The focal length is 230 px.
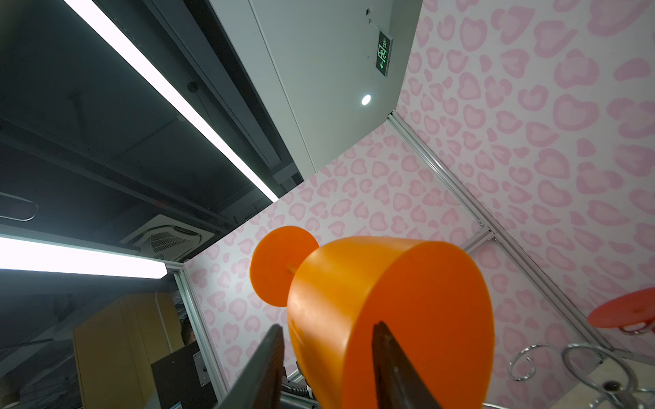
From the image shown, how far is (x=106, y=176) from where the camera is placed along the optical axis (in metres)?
1.988

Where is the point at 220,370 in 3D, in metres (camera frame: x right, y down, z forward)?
(-0.354, 0.517, 0.768)

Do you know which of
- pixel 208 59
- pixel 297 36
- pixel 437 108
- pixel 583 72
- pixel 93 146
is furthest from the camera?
pixel 93 146

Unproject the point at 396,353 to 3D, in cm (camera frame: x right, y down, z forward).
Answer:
(2.2, 4.2, 7.0)

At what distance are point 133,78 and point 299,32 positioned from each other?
59.39 inches

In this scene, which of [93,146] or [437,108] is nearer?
[437,108]

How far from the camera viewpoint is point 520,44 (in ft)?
1.512

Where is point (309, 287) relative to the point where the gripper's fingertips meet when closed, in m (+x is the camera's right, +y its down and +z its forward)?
(-0.006, -0.014, 0.014)

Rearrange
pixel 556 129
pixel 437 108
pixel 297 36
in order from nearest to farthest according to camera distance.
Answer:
pixel 556 129 → pixel 437 108 → pixel 297 36

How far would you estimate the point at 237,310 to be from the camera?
83.6cm

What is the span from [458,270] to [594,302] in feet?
2.838

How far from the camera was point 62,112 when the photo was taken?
187.6 cm

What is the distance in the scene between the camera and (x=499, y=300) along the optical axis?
28.84 inches

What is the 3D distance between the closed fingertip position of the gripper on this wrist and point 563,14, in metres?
0.610

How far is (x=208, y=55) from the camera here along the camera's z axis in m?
1.897

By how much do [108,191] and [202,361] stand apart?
2.312 meters

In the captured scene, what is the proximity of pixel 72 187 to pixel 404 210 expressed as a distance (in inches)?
114.21

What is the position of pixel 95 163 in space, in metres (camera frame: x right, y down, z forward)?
(-1.856, -0.322, 1.845)

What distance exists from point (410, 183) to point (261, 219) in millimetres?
610

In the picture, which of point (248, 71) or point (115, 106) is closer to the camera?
point (248, 71)

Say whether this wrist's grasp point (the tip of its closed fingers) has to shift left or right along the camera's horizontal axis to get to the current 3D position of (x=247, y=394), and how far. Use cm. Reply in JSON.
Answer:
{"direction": "left", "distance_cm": 2.0}

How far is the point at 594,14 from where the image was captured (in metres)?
0.356

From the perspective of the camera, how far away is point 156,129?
7.845ft

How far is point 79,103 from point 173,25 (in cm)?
107.2

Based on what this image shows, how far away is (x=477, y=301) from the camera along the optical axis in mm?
99

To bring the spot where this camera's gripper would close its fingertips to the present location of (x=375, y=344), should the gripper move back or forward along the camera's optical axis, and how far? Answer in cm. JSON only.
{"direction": "back", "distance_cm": 1.8}

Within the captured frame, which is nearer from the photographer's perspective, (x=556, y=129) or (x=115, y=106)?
(x=556, y=129)
